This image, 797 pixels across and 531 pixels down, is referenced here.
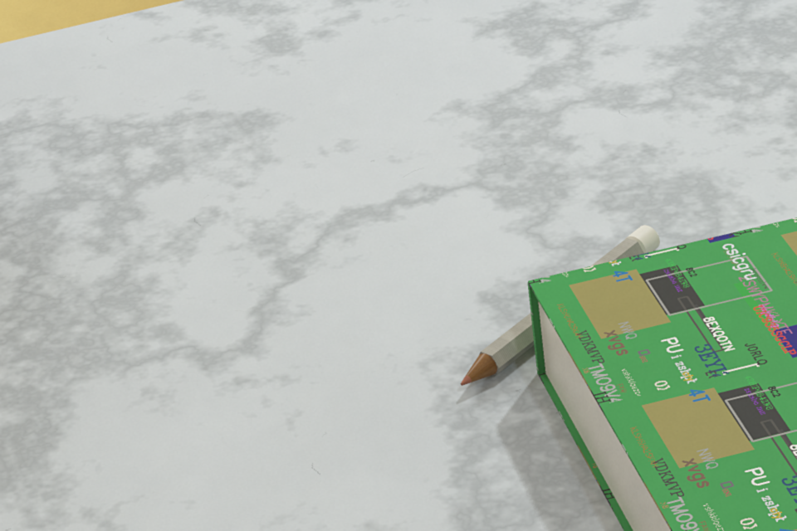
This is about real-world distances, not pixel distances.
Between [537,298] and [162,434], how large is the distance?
0.117m

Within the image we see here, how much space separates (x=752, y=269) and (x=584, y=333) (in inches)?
2.16

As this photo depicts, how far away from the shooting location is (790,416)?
65.0 centimetres

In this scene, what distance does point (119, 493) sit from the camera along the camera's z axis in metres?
0.712

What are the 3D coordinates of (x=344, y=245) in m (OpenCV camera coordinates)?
(-0.017, -0.007, 0.812)

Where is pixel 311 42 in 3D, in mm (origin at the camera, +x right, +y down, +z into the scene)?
(-32, -83, 939)

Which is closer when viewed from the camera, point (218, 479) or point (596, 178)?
point (218, 479)

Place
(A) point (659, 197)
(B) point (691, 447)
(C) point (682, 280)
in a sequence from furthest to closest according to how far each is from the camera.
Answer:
(A) point (659, 197), (C) point (682, 280), (B) point (691, 447)

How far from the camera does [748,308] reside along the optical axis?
2.278ft

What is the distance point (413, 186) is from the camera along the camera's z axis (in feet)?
2.754

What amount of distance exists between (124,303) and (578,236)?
5.73 inches

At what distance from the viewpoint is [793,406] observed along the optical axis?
65.3 cm

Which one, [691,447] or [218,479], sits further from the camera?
[218,479]

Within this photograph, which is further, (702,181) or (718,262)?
(702,181)

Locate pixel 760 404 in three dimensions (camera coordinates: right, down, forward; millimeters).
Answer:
(94, 36, 655)

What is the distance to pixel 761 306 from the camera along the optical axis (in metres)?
0.694

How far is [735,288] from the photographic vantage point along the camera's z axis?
2.308ft

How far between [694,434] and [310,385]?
14.2 cm

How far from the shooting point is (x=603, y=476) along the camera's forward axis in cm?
68.9

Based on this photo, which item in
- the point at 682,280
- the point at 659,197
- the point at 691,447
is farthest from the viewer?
the point at 659,197

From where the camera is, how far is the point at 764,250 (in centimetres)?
71.9

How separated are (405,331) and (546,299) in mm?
69
